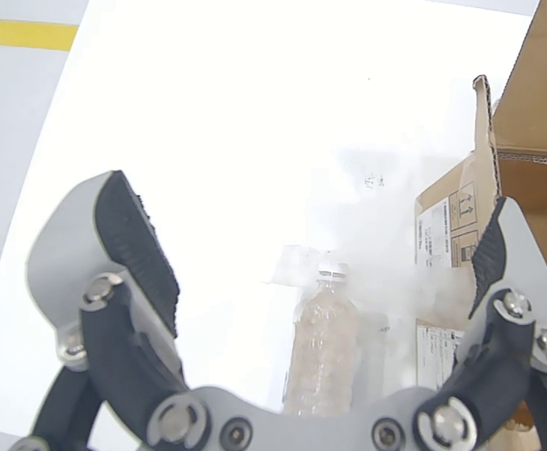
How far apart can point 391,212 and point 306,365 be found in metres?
0.193

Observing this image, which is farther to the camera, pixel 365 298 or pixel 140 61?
pixel 140 61

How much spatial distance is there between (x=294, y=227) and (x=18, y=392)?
1.105ft

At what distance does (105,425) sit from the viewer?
397mm

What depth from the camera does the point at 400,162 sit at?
0.418 m

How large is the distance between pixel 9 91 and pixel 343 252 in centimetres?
127.3

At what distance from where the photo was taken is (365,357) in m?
0.390

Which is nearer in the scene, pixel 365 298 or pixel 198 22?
pixel 365 298

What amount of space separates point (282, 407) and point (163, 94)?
0.385m

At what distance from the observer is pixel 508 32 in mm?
434

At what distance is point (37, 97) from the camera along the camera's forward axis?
1.145 meters

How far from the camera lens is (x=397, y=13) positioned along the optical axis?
44.8 cm

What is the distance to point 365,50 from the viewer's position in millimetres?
443

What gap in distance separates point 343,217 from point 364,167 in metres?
0.067

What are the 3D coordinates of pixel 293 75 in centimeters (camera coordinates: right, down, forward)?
(2.5, -19.3, 44.3)

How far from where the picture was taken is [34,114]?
1137 mm

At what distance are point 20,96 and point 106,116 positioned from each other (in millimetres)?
960

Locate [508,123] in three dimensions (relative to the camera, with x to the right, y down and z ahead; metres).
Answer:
(0.172, -0.074, 0.236)

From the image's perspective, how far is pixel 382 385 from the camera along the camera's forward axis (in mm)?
384

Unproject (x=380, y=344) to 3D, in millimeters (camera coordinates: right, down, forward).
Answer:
(115, 128, 390)
